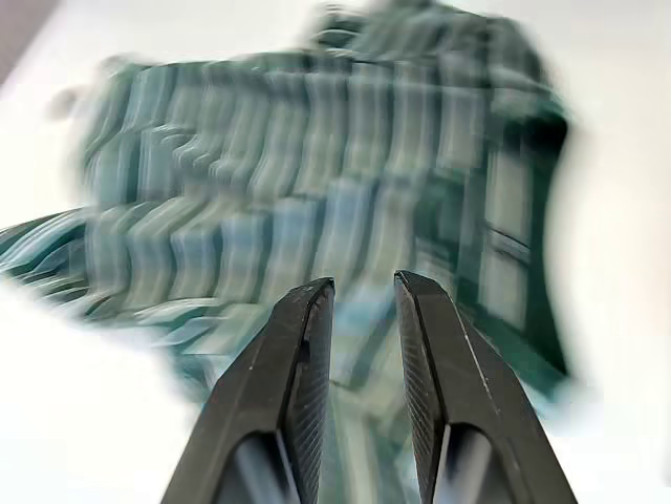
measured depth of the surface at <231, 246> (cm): 23
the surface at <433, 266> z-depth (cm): 21
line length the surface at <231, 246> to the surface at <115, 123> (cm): 19
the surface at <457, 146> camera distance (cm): 23
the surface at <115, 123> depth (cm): 29
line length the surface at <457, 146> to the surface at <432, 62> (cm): 8
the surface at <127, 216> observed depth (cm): 26
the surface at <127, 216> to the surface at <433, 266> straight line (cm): 24
